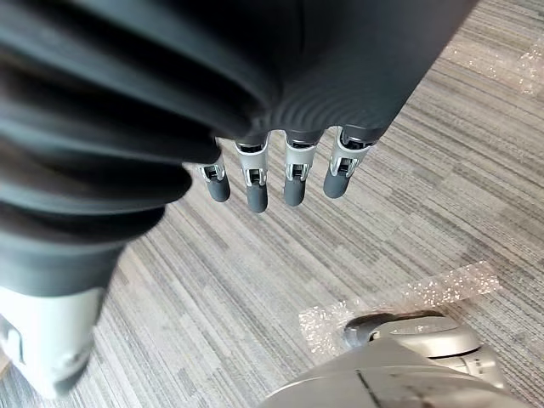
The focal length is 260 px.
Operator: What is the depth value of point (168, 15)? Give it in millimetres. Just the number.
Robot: 41
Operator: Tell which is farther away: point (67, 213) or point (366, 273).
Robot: point (366, 273)
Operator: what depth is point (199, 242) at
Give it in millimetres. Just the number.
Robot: 710
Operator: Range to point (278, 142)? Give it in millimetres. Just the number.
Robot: 644
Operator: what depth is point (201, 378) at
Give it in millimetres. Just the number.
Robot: 646
